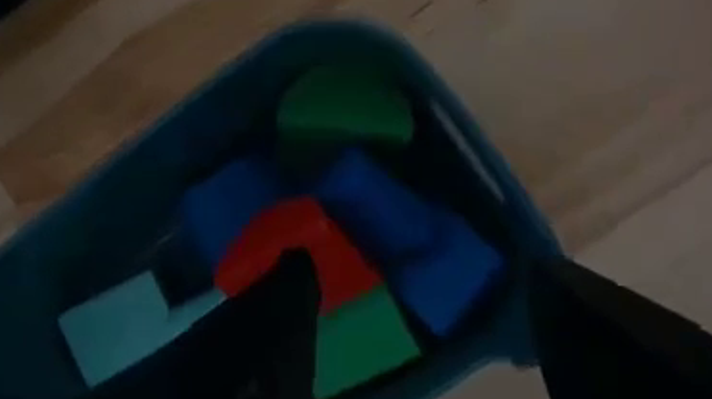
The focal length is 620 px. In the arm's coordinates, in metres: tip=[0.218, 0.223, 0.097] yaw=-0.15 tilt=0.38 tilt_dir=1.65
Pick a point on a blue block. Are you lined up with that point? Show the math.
Blue block: at (442, 282)
Where the gripper would land: (435, 248)
Offset right in the picture ≈ 0.002 m
Offset up in the picture ≈ -0.010 m
Picture right, in the arm's axes = (cos(yaw), sin(yaw)) = (cos(-0.15), sin(-0.15)) = (0.989, -0.149)
Picture up, in the arm's axes = (-sin(yaw), cos(yaw)) = (0.149, 0.989)
Move = offset right * picture right + offset up * picture up = 0.002 * (0.989, -0.149) + (-0.010) * (0.149, 0.989) = (0.000, -0.010) m
Goal = tip + move = (0.218, 0.223) + (0.000, -0.010) = (0.218, 0.213) m
Length of the move = sqrt(0.000^2 + (-0.010)^2) = 0.010 m
Lined up (within 0.02 m)? 0.010 < 0.02, so yes
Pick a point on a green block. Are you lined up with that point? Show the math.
Green block: at (365, 344)
Where the gripper would land: (435, 248)
Offset right in the picture ≈ -0.021 m
Offset up in the picture ≈ -0.029 m
Picture right, in the arm's axes = (cos(yaw), sin(yaw)) = (cos(-0.15), sin(-0.15)) = (0.989, -0.149)
Picture up, in the arm's axes = (-sin(yaw), cos(yaw)) = (0.149, 0.989)
Move = offset right * picture right + offset up * picture up = -0.021 * (0.989, -0.149) + (-0.029) * (0.149, 0.989) = (-0.025, -0.026) m
Goal = tip + move = (0.218, 0.223) + (-0.025, -0.026) = (0.193, 0.197) m
Length of the move = sqrt((-0.025)^2 + (-0.026)^2) = 0.036 m
Lined up (within 0.02 m)? 0.036 >= 0.02, so no
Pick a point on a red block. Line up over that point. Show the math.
Red block: at (292, 225)
Where the gripper would land: (435, 248)
Offset right in the picture ≈ -0.039 m
Offset up in the picture ≈ 0.007 m
Picture right, in the arm's axes = (cos(yaw), sin(yaw)) = (cos(-0.15), sin(-0.15)) = (0.989, -0.149)
Picture up, in the arm's axes = (-sin(yaw), cos(yaw)) = (0.149, 0.989)
Move = offset right * picture right + offset up * picture up = -0.039 * (0.989, -0.149) + 0.007 * (0.149, 0.989) = (-0.038, 0.013) m
Goal = tip + move = (0.218, 0.223) + (-0.038, 0.013) = (0.180, 0.236) m
Length of the move = sqrt((-0.038)^2 + 0.013^2) = 0.040 m
Lined up before the move (within 0.02 m)? 0.040 >= 0.02, so no
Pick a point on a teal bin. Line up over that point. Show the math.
Teal bin: at (2, 363)
Where the gripper would land: (435, 248)
Offset right in the picture ≈ -0.124 m
Offset up in the picture ≈ -0.033 m
Picture right, in the arm's axes = (cos(yaw), sin(yaw)) = (cos(-0.15), sin(-0.15)) = (0.989, -0.149)
Picture up, in the arm's axes = (-sin(yaw), cos(yaw)) = (0.149, 0.989)
Move = offset right * picture right + offset up * picture up = -0.124 * (0.989, -0.149) + (-0.033) * (0.149, 0.989) = (-0.128, -0.014) m
Goal = tip + move = (0.218, 0.223) + (-0.128, -0.014) = (0.090, 0.209) m
Length of the move = sqrt((-0.128)^2 + (-0.014)^2) = 0.129 m
Lined up before the move (within 0.02 m)? 0.129 >= 0.02, so no
